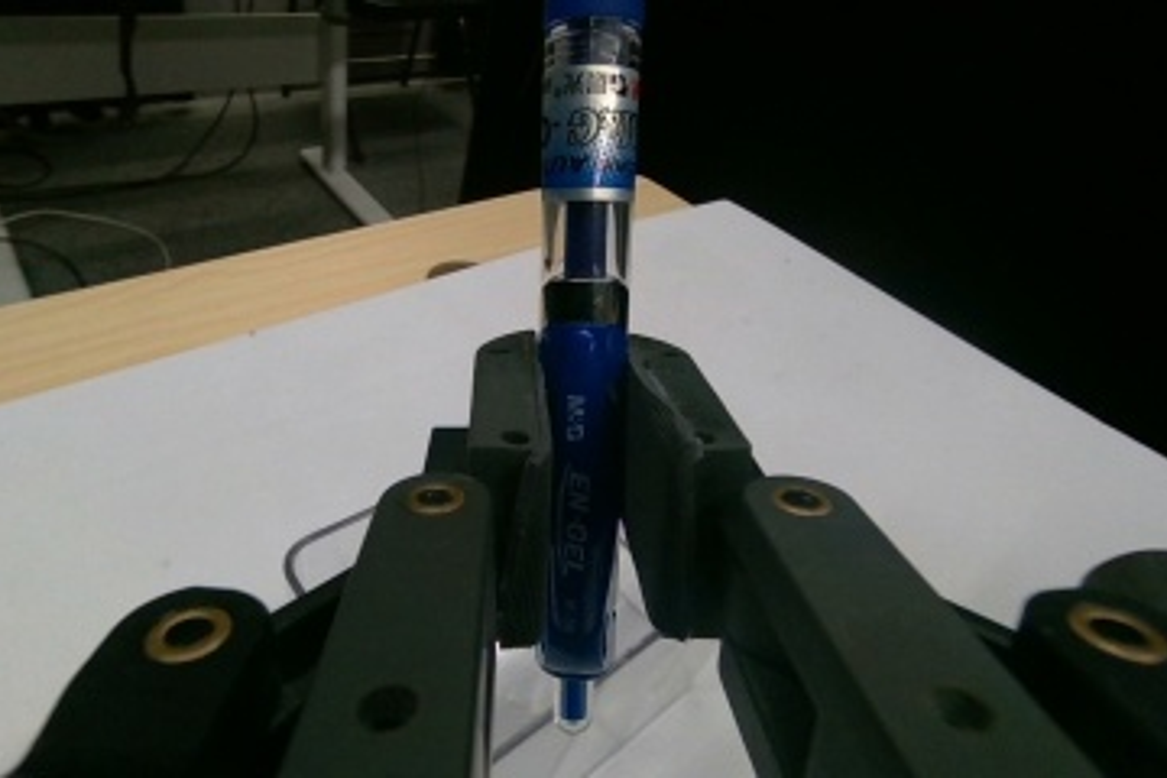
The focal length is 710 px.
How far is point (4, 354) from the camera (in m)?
0.339
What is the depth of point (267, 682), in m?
0.060
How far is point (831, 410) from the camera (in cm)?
39.1
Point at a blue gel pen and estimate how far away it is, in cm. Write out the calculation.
Position in the image: (598, 257)
Opposite edges: (544, 364), (625, 366)
Size in the image = √((625 − 544)² + (366 − 364)²) = 81 px
Real size ≈ 1.2 cm
Depth = focal length × real size ÷ size in the image = 710 × 1.2 ÷ 81 = 10.5 cm
